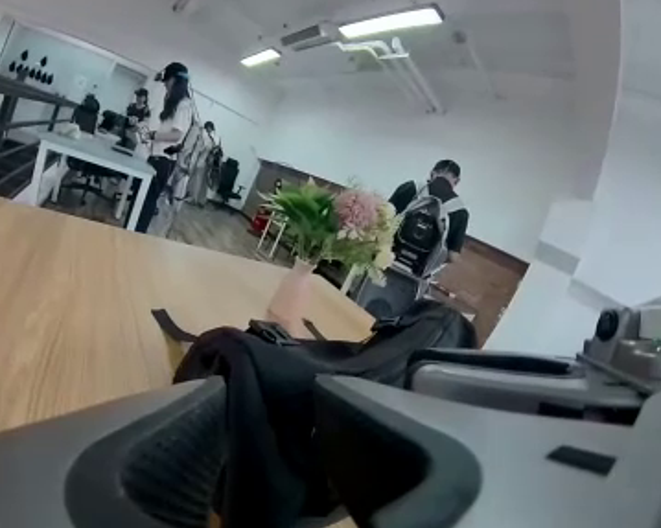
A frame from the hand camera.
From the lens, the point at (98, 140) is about 1.66m away.
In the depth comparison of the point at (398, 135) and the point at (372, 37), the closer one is the point at (372, 37).
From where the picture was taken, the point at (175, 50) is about 3.75m away.
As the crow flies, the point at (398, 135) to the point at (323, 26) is 1.66m.
